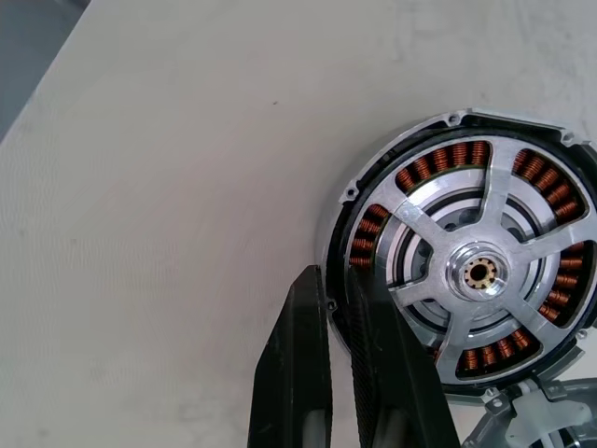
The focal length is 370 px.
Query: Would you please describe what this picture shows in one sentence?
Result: A black two-fingered gripper reaches toward a round, spoked metal motor with copper windings, which rests on a pale, plain surface.
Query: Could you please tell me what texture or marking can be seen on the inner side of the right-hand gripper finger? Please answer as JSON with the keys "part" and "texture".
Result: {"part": "inner side of the right-hand gripper finger", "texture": "fine ridges, giving a ribbed look"}
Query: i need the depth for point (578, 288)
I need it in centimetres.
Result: 10.3 cm or so.
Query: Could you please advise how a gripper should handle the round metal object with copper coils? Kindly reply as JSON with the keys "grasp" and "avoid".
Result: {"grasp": "hold it firmly by the rigid outer metal rim", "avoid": "poking the fingers through the openings or pressing on the copper windings"}
